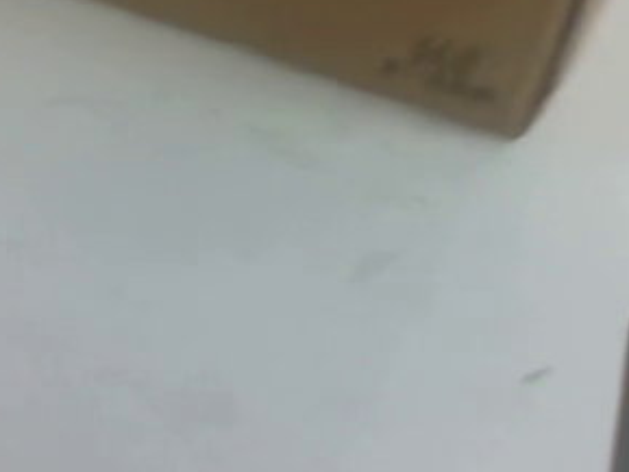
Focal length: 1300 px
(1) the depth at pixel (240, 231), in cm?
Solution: 40.9 cm
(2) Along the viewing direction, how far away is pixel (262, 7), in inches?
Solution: 17.2 in
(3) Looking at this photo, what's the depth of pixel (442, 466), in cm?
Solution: 36.3 cm
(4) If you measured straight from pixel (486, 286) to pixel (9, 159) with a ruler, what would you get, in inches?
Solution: 6.2 in
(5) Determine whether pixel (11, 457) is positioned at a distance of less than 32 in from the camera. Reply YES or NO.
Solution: YES
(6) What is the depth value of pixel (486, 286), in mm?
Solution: 403 mm
